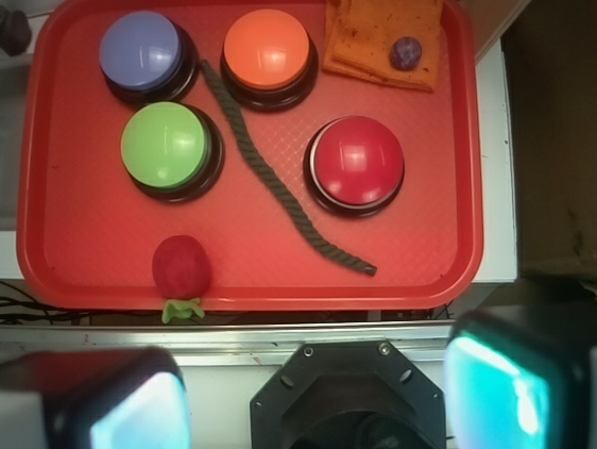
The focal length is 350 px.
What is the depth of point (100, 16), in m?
0.315
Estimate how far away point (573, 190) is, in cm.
29.3
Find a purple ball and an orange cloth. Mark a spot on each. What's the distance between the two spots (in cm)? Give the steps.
Purple ball: at (407, 53), depth ≈ 28.9 cm
Orange cloth: at (380, 30), depth ≈ 29.9 cm
Difference across the image ≈ 3.3 cm
Depth difference = 29.9 - 28.9 = 1.0 cm
Straight-line distance = √(difference across the image² + depth difference²) = √(3.3² + 1.0²) = 3.4 cm
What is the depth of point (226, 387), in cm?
28.7
